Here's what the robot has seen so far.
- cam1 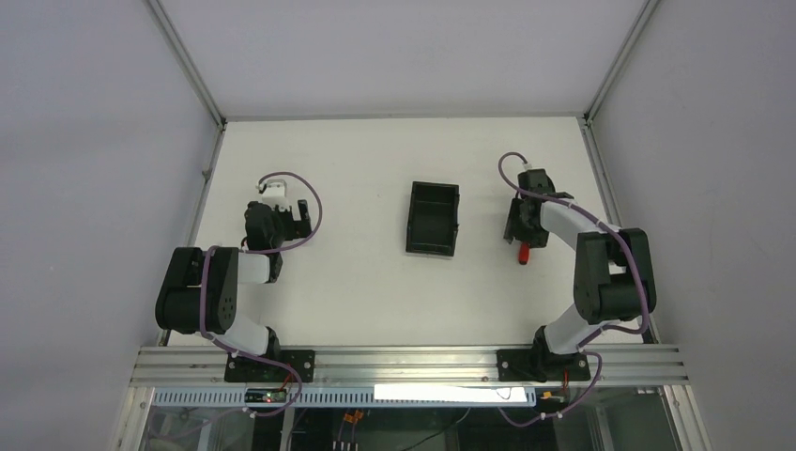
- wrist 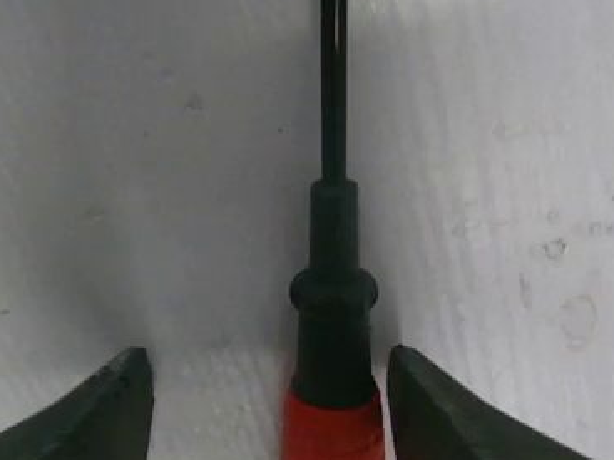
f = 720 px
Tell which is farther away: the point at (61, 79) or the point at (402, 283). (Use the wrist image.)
the point at (402, 283)
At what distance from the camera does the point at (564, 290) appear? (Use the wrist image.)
6.0 inches
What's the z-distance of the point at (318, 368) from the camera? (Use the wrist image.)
5.5 inches
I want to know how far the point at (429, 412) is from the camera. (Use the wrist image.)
4.4 inches
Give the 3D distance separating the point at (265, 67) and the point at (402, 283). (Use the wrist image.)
2.0 inches
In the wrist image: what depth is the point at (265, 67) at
5.0 inches
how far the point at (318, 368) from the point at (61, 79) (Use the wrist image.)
2.8 inches
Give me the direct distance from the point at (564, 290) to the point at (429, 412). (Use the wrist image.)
2.2 inches
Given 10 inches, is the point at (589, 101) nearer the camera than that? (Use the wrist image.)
yes
